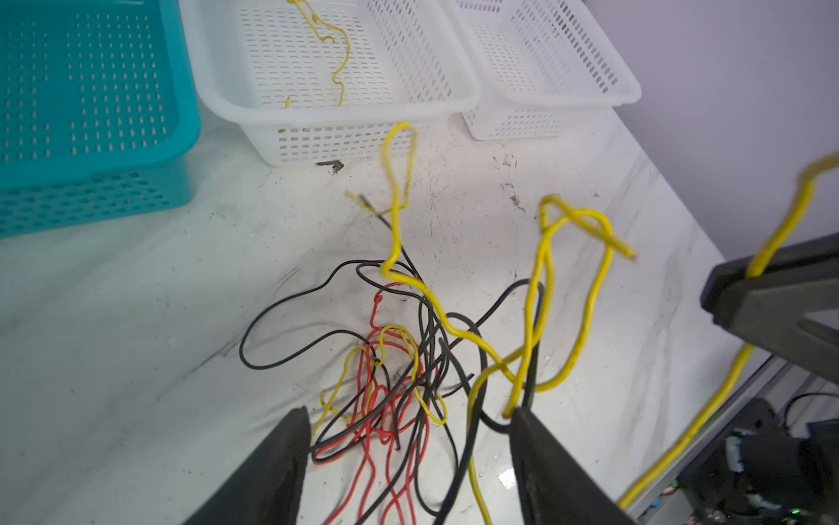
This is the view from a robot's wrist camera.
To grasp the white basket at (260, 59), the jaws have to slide left.
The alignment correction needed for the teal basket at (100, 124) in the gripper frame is 30.6 centimetres left and 6.7 centimetres up.
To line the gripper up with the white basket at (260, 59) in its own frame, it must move 13.1 centimetres up.
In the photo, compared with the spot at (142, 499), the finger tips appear higher.
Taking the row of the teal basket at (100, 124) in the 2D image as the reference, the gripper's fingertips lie below it.
